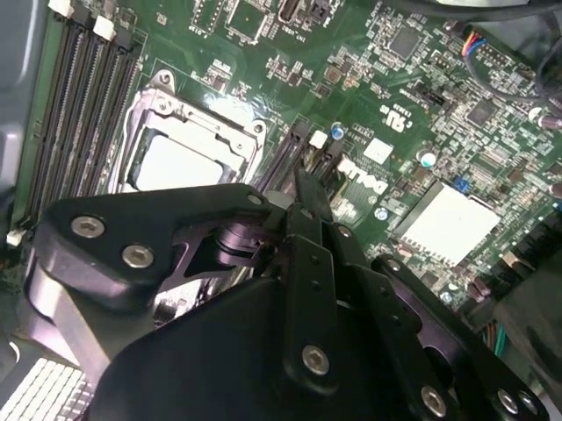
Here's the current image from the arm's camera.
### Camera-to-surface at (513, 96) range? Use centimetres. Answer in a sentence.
The surface at (513, 96) lies at roughly 18cm from the camera.

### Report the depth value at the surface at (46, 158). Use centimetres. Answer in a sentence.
In this image, the depth of the surface at (46, 158) is roughly 21cm.

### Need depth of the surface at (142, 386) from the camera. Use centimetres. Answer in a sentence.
The surface at (142, 386) is at a depth of 5cm.

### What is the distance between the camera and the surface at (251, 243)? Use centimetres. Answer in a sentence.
In camera coordinates, the surface at (251, 243) has a depth of 12cm.

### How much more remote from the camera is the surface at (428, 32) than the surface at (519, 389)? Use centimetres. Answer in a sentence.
The depth gap between the surface at (519, 389) and the farther surface at (428, 32) is 8cm.

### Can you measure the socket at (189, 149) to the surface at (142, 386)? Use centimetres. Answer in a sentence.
Taking depth into account, the socket at (189, 149) and the surface at (142, 386) are 16cm apart.

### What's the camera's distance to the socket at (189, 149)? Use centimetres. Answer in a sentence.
The distance between the lens and the socket at (189, 149) is 20cm.

